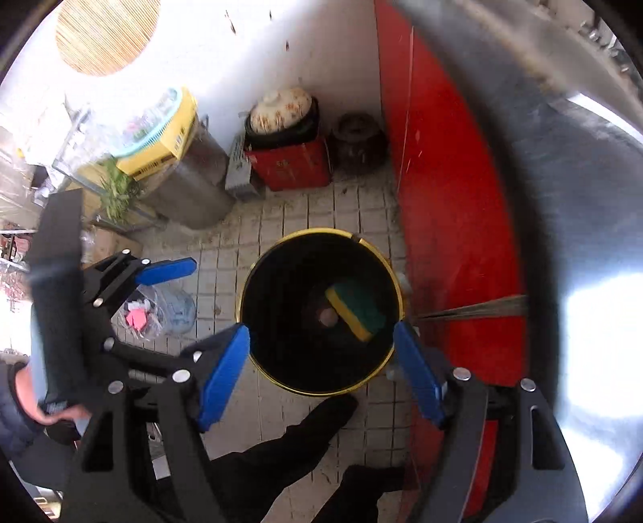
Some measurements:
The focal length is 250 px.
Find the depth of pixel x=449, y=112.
~8.3 inches
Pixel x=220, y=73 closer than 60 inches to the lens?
Yep
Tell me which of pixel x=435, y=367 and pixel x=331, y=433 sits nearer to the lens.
Pixel x=435, y=367
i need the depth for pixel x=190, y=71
~22.5 inches
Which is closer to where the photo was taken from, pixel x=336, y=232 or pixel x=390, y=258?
Pixel x=336, y=232
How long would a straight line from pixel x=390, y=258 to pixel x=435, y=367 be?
~31.0 inches
